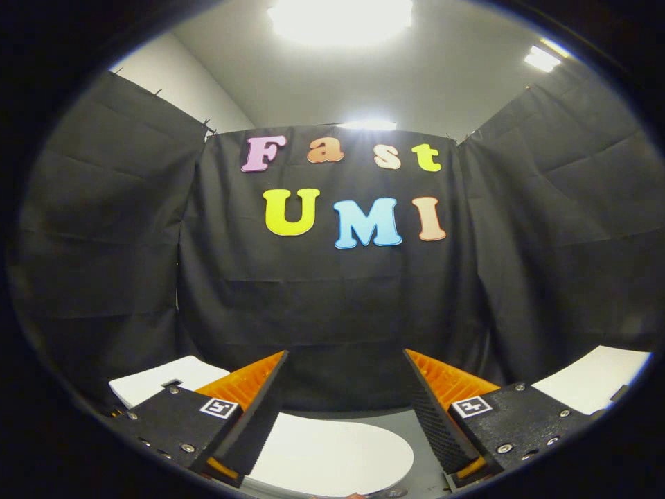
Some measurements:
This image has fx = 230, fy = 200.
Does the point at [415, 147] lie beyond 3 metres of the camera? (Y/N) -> N.
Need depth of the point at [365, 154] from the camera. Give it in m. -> Approximately 1.35 metres.
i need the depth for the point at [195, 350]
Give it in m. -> Approximately 0.99 metres.
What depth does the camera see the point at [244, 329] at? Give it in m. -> Approximately 1.06 metres.
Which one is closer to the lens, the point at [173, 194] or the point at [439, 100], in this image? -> The point at [173, 194].
